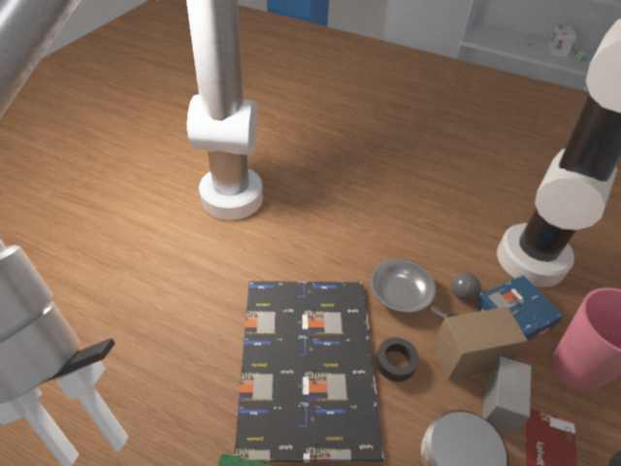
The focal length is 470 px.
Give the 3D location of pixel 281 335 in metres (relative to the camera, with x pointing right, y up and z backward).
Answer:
(-0.036, -0.129, -0.596)

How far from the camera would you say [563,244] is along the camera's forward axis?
0.638m

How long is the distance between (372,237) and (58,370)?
0.494 meters

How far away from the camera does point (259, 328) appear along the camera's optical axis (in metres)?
0.601

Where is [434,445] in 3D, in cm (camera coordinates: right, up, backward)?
(12.8, -22.0, -48.9)

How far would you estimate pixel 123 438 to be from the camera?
0.361 m

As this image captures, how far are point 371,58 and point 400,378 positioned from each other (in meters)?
0.803

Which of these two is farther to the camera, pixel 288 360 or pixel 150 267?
pixel 150 267

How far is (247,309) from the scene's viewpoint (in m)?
0.620

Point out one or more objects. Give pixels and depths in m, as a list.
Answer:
- book (308, 375): 0.561 m
- box (522, 306): 0.619 m
- bowl (403, 285): 0.663 m

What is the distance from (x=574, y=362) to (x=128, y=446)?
1.671 ft

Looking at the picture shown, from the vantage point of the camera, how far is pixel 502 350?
54.5cm

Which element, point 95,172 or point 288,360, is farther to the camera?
point 95,172

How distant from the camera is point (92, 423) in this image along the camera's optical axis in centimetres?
52.3

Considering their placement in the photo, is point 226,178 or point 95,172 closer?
point 226,178

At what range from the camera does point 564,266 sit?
2.163ft

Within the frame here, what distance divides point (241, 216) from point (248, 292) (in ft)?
0.481

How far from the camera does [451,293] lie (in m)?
0.663
